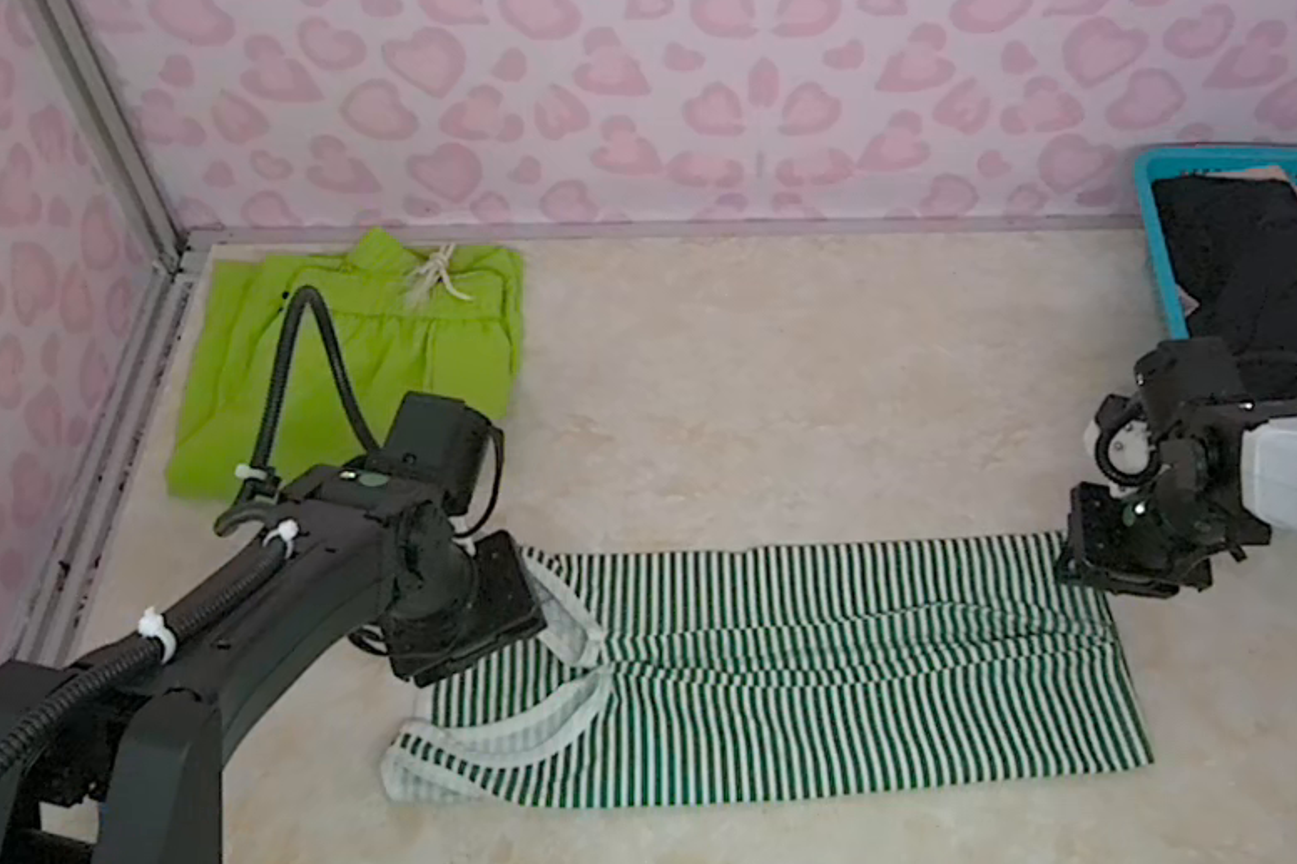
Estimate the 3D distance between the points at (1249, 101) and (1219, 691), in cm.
54.9
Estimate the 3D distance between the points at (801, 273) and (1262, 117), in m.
0.456
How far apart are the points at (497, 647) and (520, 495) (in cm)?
24.6
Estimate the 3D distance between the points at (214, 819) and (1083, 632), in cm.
65.7
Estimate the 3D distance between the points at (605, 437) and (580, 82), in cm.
32.4
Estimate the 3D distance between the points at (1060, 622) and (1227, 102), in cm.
53.0
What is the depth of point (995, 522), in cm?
101.8
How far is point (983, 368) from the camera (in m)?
1.124
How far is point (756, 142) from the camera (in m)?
1.193
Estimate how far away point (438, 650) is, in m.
0.810
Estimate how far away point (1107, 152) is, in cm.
120.9
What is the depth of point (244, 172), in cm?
121.5
